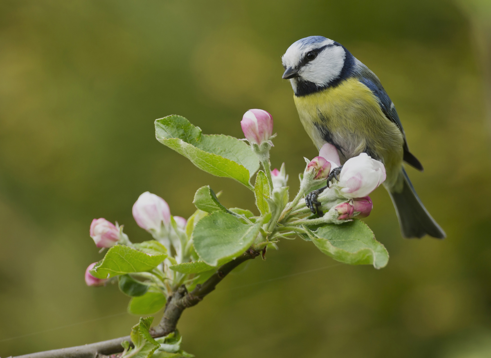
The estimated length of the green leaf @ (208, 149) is 4 centimetres.
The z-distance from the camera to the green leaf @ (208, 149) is 26 centimetres.
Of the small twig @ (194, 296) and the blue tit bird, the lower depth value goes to the small twig.
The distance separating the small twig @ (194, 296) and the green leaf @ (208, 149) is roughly 6 centimetres.
